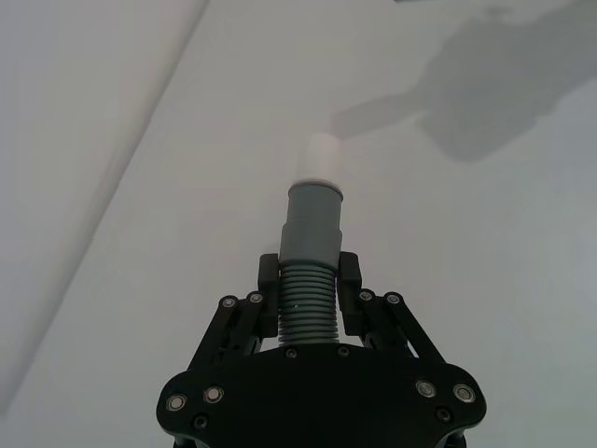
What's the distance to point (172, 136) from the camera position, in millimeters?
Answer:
That's 291mm.
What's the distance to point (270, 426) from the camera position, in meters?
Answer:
Somewhere near 0.087m.
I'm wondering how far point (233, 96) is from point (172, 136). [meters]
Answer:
Somewhere around 0.061m.
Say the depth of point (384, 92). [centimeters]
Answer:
Roughly 27.7cm from the viewpoint.
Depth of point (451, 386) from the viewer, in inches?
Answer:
I'd say 3.9in.
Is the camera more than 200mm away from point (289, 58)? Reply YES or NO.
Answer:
YES
